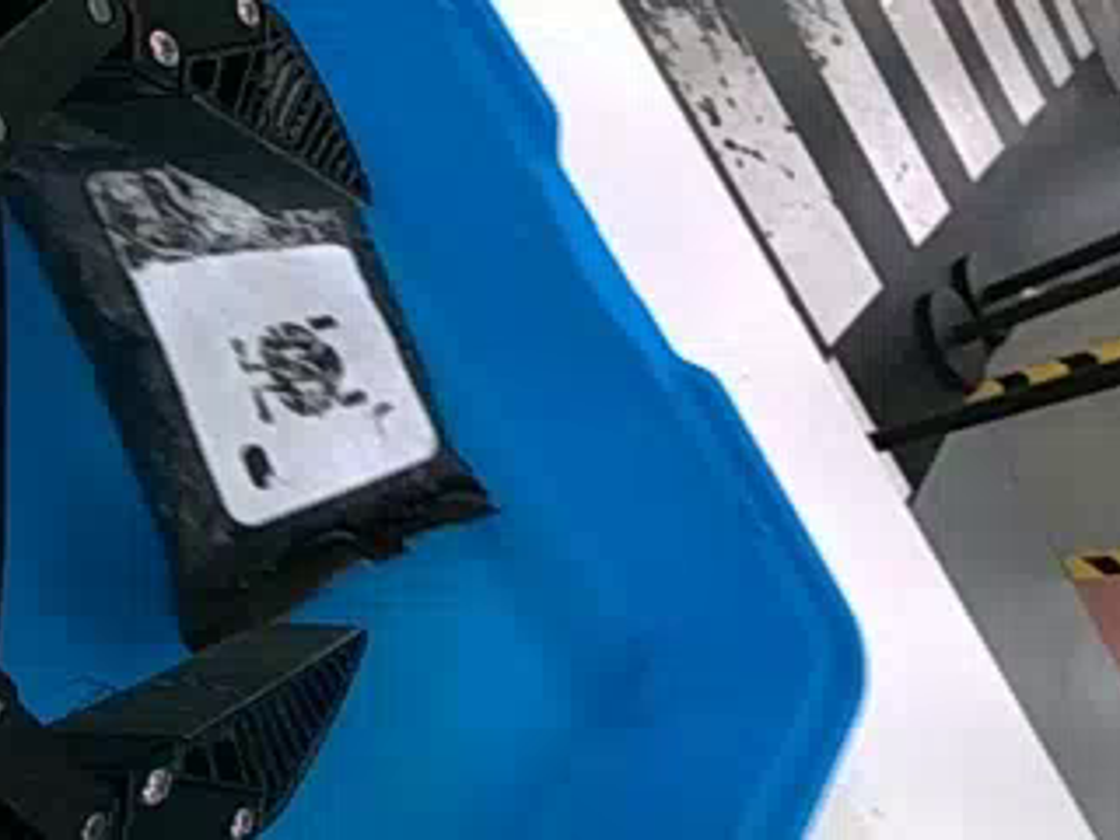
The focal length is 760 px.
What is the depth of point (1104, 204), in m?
4.090
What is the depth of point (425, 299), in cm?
25.3
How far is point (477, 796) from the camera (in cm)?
22.9
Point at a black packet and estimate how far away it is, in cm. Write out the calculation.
Position in the image: (169, 211)
Endpoints: (102, 391), (383, 275)
Apparent span = sqrt((383 - 102)^2 + (391 - 275)^2) = 304 px
Actual span: about 7.5 cm
Depth = focal length * actual span / apparent span = 760 * 7.5 / 304 = 18.8 cm
